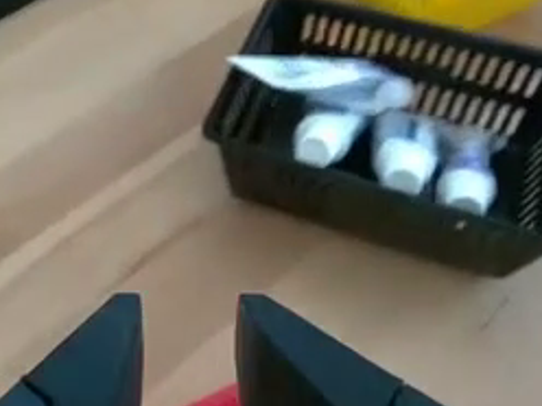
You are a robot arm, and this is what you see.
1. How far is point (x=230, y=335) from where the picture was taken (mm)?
311
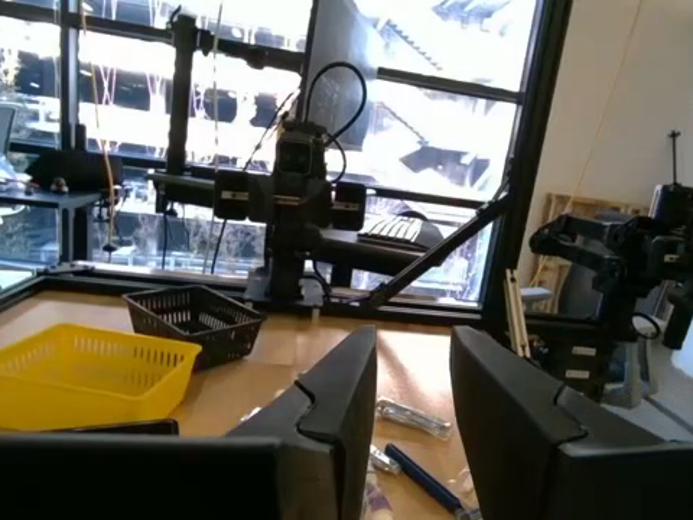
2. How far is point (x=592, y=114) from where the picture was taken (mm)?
2646
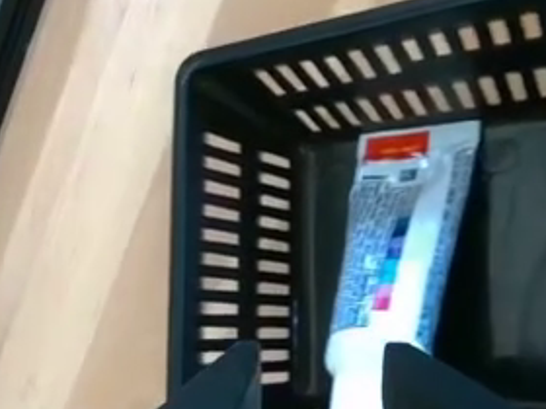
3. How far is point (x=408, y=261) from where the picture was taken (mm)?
154
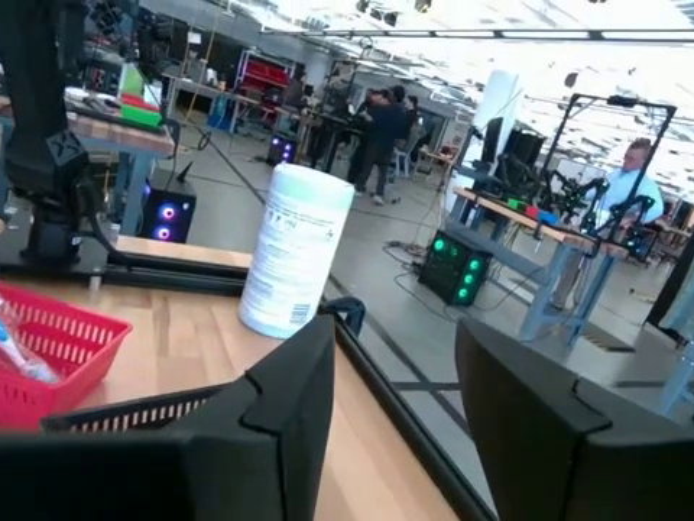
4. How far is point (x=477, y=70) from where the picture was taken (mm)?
4869
